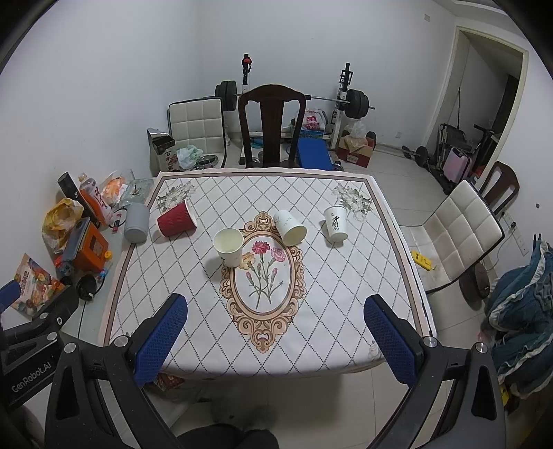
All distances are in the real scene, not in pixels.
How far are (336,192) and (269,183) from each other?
0.808 feet

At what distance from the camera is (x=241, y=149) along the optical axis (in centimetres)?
226.6

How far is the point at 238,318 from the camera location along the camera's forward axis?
46.3cm

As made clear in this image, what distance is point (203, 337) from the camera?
0.427 m

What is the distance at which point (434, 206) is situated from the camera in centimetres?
189.4

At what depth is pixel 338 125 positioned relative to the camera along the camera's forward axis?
6.739 feet

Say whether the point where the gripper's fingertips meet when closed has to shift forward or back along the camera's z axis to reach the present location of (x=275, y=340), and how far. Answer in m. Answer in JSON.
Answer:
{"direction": "forward", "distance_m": 0.307}

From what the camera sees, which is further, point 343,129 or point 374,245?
point 343,129

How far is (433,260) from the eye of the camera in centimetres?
91.9

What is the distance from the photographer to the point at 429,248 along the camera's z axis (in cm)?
96.8

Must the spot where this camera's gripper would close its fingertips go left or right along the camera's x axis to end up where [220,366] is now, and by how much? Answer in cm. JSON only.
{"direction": "left", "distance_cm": 11.9}

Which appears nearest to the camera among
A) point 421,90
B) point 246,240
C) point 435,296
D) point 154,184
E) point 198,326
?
point 198,326

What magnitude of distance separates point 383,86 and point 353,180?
206.9 cm

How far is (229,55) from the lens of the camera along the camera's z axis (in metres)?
1.551

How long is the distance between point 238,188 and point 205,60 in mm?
1925

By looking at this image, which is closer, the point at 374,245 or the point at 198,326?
the point at 198,326

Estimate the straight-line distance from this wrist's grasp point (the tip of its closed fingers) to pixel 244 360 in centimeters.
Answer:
36.8

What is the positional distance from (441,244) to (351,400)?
99.8 centimetres

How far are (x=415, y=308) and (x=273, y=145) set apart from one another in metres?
1.231

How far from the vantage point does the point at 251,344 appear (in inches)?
16.81

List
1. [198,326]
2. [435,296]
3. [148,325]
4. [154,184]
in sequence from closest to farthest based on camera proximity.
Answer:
[148,325]
[198,326]
[154,184]
[435,296]

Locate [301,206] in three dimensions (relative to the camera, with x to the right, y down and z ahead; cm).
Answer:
(8.8, -9.4, 69.4)

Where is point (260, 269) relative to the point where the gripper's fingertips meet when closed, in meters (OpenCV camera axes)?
(-0.039, 0.052, 0.417)

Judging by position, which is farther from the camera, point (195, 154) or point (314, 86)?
point (314, 86)

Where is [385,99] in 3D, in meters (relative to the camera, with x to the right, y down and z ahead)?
(1.343, -1.657, 1.952)

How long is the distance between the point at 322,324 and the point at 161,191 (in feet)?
2.346

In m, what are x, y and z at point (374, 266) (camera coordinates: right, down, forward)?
(0.286, 0.091, 0.564)
